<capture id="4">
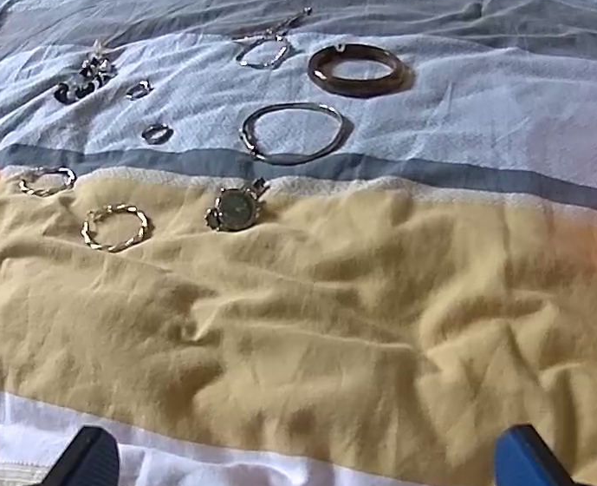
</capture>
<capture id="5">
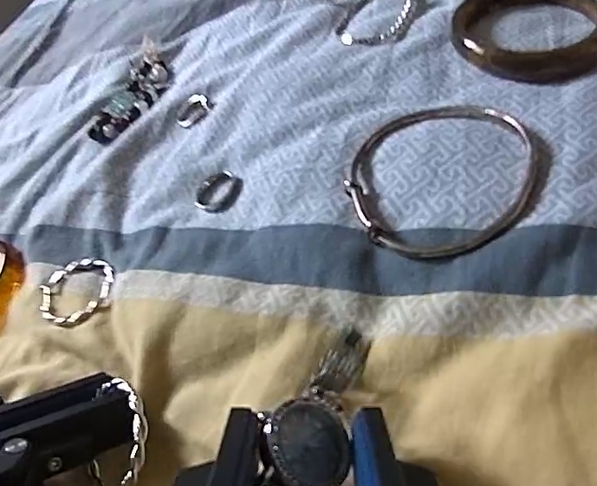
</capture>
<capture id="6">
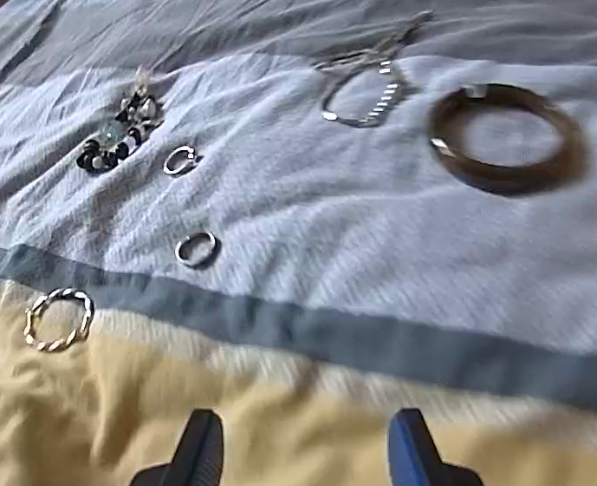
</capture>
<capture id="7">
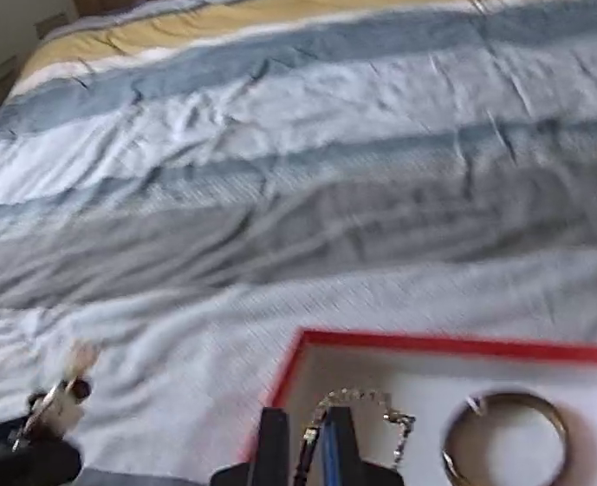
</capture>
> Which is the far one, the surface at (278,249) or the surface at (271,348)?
the surface at (278,249)
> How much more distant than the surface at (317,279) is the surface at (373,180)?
approximately 11 cm
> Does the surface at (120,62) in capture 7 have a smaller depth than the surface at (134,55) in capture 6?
no
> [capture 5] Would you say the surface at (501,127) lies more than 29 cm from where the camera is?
no
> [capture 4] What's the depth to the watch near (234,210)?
approximately 29 cm
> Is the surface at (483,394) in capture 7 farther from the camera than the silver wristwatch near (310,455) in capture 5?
yes
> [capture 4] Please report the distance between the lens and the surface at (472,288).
approximately 24 cm
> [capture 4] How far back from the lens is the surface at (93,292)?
approximately 24 cm
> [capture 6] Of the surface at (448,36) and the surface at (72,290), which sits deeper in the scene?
the surface at (448,36)
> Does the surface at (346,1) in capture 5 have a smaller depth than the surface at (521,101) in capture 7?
yes
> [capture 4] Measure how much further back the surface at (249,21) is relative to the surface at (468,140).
approximately 16 cm
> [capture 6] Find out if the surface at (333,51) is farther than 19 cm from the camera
yes
